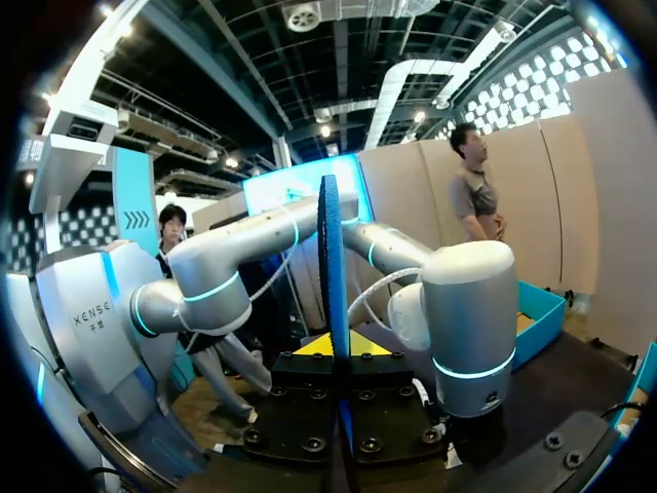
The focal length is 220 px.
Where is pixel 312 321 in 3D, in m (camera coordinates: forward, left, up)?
(2.313, 0.344, -0.775)

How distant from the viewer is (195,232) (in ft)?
7.77

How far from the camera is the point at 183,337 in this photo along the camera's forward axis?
3.294 ft

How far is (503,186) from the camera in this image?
5.831 ft

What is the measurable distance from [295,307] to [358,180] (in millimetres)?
1407

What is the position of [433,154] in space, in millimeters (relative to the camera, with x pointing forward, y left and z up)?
(1893, -913, 990)

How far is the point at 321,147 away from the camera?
6.61m

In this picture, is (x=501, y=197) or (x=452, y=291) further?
(x=501, y=197)

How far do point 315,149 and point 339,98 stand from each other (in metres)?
2.42

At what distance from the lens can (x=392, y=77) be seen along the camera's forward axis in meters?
3.28

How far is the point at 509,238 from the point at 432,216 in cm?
100.7

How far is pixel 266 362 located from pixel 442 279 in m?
2.49

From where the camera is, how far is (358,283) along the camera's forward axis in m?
2.12

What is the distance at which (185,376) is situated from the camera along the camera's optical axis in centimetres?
165.5

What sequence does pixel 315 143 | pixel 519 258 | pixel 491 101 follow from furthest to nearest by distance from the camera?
1. pixel 315 143
2. pixel 491 101
3. pixel 519 258

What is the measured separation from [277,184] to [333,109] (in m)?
4.11

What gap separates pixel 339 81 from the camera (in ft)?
12.34

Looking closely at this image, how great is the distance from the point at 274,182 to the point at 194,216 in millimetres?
1510

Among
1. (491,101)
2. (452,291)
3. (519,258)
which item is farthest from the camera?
(491,101)

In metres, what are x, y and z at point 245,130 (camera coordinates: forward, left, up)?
(4.844, 2.688, 3.348)

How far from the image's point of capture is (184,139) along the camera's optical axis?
3.38m

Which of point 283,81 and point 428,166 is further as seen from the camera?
point 283,81

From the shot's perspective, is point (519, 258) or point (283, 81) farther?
point (283, 81)
